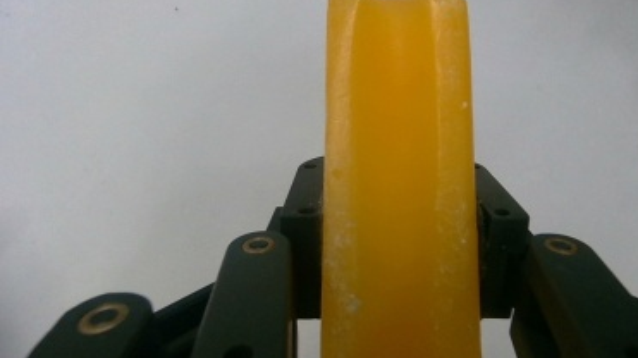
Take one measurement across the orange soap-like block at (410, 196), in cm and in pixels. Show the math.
Physical span ≈ 3.2 cm
Opposite edges: (324, 196), (473, 196)
Apparent span = 473 − 324 = 149 px
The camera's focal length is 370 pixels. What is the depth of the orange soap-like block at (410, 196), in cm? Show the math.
Distance = focal length × physical span ÷ apparent span = 370 × 3.2 ÷ 149 = 7.9 cm
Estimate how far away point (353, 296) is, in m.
0.076
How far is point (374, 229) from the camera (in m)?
0.078
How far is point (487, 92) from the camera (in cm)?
21.5
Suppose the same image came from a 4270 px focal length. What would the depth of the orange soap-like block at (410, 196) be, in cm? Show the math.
Distance = focal length × physical span ÷ apparent span = 4270 × 3.2 ÷ 149 = 91.7 cm
